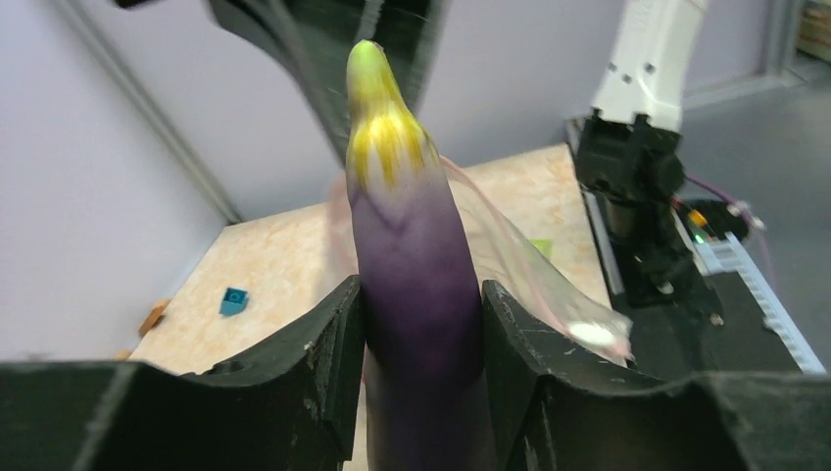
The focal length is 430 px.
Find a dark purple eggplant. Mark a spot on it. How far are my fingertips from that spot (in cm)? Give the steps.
Where the fingertips would meet: pixel (422, 290), depth ≈ 14.9 cm
Dark purple eggplant: pixel (415, 255), depth ≈ 11.7 cm
Ahead = object depth − fingertip depth = 11.7 − 14.9 = -3.2 cm
Right of the fingertips ≈ -0.2 cm
Down from the fingertips ≈ -1.4 cm
Straight-line distance = √(ahead² + right² + down²) = √((-3.2)² + (-0.2)² + (-1.4)²) = 3.5 cm
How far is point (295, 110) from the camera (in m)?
0.773
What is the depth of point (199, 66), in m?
0.740
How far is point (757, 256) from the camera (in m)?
0.408
